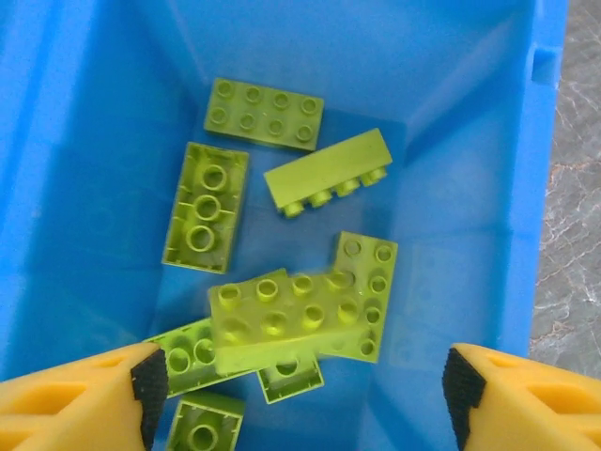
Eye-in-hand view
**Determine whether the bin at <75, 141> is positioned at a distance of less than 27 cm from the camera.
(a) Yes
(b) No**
a

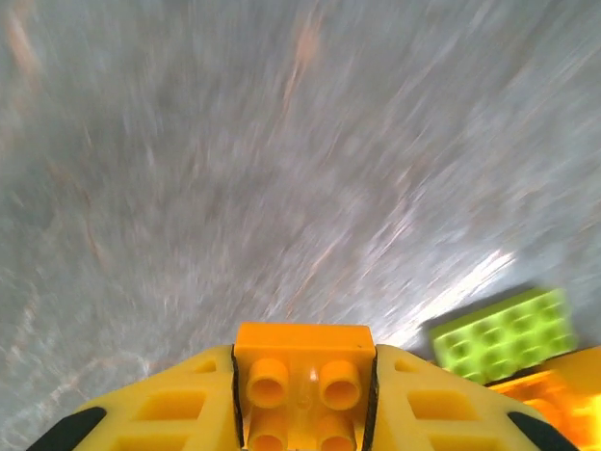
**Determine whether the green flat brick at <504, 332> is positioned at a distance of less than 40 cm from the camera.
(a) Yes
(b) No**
a

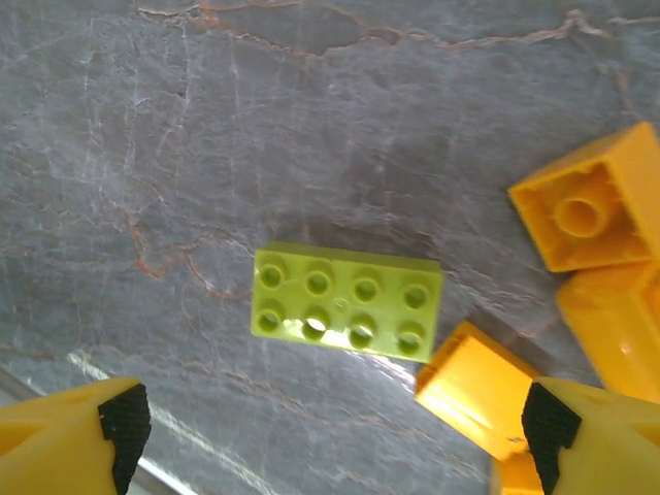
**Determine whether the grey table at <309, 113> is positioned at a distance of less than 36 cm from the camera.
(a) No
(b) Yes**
b

